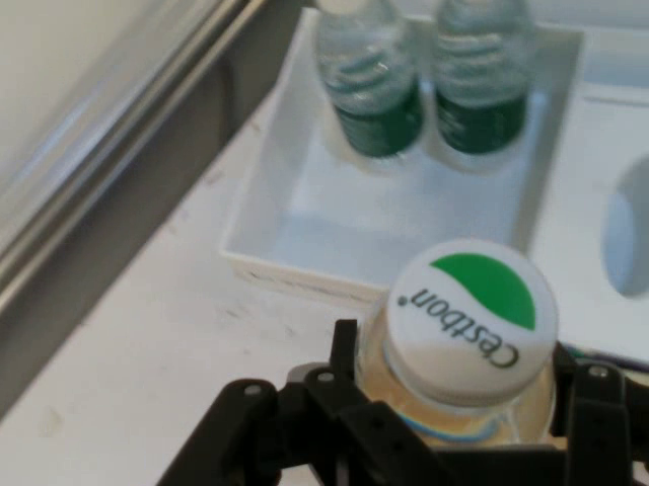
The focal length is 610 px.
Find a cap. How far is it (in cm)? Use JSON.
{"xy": [472, 309], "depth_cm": 13.7}
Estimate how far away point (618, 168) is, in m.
0.354
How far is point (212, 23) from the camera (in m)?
0.613
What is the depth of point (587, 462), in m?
0.100
